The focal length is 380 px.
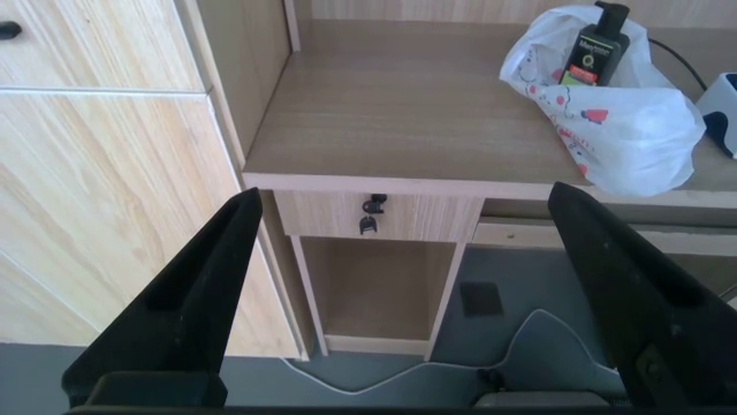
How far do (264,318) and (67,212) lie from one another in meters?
0.397

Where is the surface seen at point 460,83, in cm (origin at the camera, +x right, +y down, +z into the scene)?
(15.2, -22.1, 61.6)

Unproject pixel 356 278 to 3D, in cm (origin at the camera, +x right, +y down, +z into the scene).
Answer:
(-3.1, 17.0, 103.9)

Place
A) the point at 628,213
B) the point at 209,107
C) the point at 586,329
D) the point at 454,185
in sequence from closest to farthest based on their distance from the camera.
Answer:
the point at 209,107, the point at 454,185, the point at 628,213, the point at 586,329

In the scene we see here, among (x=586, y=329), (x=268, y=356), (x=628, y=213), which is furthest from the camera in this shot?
(x=586, y=329)

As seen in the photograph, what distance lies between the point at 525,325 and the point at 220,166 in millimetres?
959

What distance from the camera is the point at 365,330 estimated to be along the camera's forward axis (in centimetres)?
95.5

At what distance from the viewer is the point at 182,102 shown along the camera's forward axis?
1.325ft

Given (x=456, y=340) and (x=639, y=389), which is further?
(x=456, y=340)

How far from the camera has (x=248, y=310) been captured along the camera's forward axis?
0.765 m

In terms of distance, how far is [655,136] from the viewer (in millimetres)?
410

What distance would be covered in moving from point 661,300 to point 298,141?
48.5 cm

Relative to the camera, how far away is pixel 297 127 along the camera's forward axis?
0.540 metres

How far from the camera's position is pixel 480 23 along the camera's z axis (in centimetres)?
75.4

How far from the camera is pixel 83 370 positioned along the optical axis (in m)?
0.068

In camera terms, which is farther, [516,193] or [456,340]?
[456,340]

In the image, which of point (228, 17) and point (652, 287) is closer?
point (652, 287)

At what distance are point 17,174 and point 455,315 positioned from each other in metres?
1.003

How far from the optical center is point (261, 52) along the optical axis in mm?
536

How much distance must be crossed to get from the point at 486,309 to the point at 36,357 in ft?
4.236

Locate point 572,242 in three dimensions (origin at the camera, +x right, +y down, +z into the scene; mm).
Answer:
(64, 8, 115)

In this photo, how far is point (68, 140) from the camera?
1.471 feet

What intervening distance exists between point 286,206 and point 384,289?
21.69 inches
